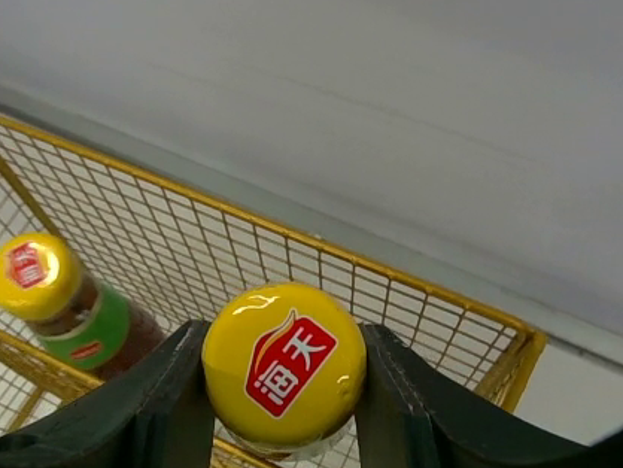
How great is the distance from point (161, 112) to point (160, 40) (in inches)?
3.48

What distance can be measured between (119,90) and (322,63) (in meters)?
0.222

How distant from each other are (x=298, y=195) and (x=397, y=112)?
0.154 metres

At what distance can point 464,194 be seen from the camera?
398mm

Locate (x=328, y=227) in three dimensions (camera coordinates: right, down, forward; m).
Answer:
(0.014, -0.005, 0.492)

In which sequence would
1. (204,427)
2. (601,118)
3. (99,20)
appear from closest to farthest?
(204,427) < (601,118) < (99,20)

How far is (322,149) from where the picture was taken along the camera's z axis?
432 mm

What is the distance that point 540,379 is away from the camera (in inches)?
16.13

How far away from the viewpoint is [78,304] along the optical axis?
22.9 cm

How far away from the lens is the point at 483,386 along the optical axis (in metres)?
0.235

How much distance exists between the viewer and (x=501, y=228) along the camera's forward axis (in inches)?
16.10

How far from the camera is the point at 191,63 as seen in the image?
0.422 metres

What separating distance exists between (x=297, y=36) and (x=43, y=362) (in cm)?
23.1

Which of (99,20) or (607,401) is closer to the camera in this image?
(607,401)

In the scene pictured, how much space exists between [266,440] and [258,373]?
0.013m

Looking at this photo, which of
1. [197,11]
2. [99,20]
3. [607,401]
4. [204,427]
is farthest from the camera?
[99,20]

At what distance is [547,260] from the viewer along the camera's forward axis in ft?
1.353

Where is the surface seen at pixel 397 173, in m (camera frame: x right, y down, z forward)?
(0.059, -0.042, 0.414)

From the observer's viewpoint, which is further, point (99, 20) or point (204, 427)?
point (99, 20)

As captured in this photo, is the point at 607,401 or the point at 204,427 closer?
the point at 204,427

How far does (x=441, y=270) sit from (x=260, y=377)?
376mm

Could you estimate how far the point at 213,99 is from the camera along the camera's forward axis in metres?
0.444

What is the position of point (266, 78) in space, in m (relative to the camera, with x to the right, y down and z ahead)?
(-0.031, -0.104, 0.396)
